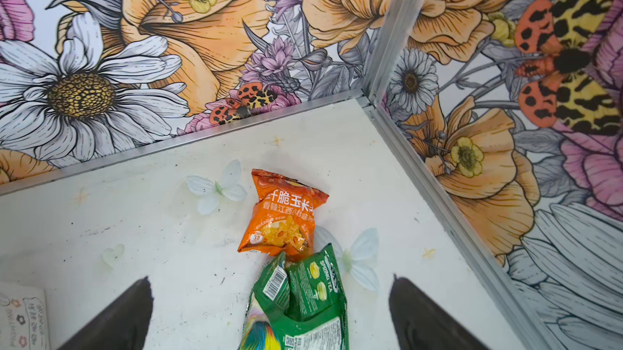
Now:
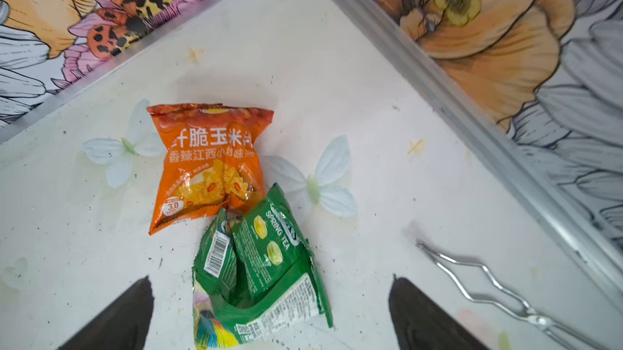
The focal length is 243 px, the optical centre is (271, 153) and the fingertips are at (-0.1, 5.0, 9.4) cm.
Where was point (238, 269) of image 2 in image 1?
[291, 297]
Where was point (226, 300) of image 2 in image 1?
[283, 312]
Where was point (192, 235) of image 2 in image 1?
[251, 267]
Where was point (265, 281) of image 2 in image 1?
[313, 309]
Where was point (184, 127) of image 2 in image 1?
[276, 188]
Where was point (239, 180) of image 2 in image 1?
[298, 235]
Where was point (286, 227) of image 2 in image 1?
[332, 276]
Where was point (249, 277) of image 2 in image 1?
[302, 302]
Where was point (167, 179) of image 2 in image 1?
[258, 218]
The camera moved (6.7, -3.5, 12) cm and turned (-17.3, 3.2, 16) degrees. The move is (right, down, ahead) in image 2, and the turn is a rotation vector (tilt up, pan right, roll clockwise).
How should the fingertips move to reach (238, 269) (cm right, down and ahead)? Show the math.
Same point in image 1: (291, 297)
Lens distortion: small
Corrected for the turn = (291, 297) rotated by (17.3, -3.2, -16) degrees = (301, 203)
Parallax in y = 203 - 269 = -66 px
Pixels from centre = 203 - 153 = 50 px
Depth = (focal length * move down - pixels from centre * move ahead) / parallax = (243 * (-3.5) - 50 * 12) / (-66) = (-850.5 - 600) / (-66) = -1450.5 / (-66) = 22.0 cm
Right of the camera ≈ -2.9 cm
Down from the camera ≈ 9.8 cm
From the fingertips = (right, down, depth) - fingertips = (-2.9, 9.8, 22.0) - (-0.1, 5.0, 9.4) = (-2.8, 4.8, 12.6) cm
Between the fingers? no
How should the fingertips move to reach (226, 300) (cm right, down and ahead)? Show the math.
Same point in image 1: (283, 312)
Lens distortion: small
Corrected for the turn = (283, 312) rotated by (17.3, -3.2, -16) degrees = (297, 216)
Parallax in y = 216 - 300 = -84 px
Pixels from centre = 216 - 153 = 63 px
Depth = (focal length * move down - pixels from centre * move ahead) / parallax = (243 * (-3.5) - 63 * 12) / (-84) = (-850.5 - 756) / (-84) = -1606.5 / (-84) = 19.1 cm
Right of the camera ≈ -3.6 cm
Down from the camera ≈ 10.7 cm
From the fingertips = (right, down, depth) - fingertips = (-3.6, 10.7, 19.1) - (-0.1, 5.0, 9.4) = (-3.5, 5.7, 9.7) cm
Between the fingers? no
